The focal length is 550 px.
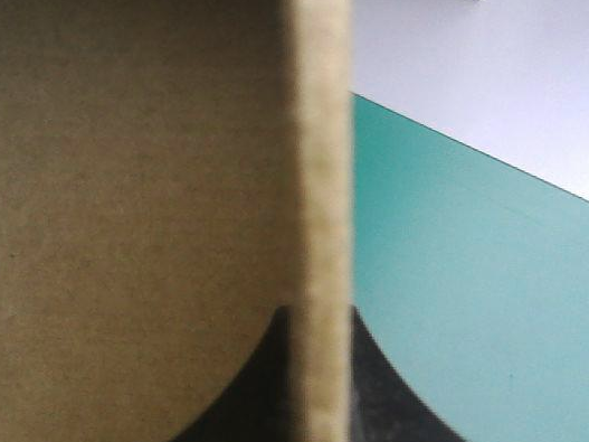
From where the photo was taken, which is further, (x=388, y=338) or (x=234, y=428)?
(x=388, y=338)

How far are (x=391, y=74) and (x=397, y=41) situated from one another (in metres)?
0.16

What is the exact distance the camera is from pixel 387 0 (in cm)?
212.0

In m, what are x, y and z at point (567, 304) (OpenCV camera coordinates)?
(0.255, 0.078, 0.517)

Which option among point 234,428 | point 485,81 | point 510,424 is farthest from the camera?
point 485,81

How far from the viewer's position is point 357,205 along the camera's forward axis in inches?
23.19

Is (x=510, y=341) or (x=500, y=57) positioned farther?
(x=500, y=57)

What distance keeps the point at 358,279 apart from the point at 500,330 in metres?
0.14

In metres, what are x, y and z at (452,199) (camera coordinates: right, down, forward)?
(0.169, -0.023, 0.587)

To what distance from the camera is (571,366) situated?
48.6 centimetres

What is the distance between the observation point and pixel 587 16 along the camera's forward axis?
200.1 centimetres

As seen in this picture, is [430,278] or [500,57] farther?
[500,57]

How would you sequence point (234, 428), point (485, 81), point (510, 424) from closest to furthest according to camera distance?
point (234, 428), point (510, 424), point (485, 81)

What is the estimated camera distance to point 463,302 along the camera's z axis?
52.3 cm

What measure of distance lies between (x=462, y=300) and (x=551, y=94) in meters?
1.53

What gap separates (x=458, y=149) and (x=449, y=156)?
1.5 centimetres

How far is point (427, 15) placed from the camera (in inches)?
81.09

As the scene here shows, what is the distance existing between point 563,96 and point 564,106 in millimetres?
44

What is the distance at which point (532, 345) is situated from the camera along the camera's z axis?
1.633 feet

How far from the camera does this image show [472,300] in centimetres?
52.4

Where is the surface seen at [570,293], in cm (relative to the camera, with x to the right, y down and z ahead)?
(26.2, 6.9, 52.3)

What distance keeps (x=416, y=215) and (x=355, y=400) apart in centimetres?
51.1

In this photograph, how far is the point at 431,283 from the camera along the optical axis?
1.757 feet
